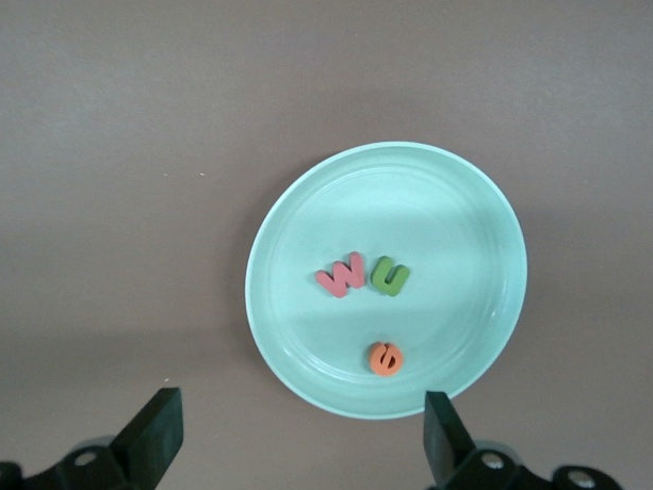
### From the camera's viewpoint, is the green plate near 480,206 closer in than the point at 361,466?
yep

### Work out how far the point at 623,228 is from the camera's viewpoint. A rough figure will do.
322 millimetres

### Compute the depth of the point at 147,124 in camera coordinates. A rough figure will do.
269 millimetres

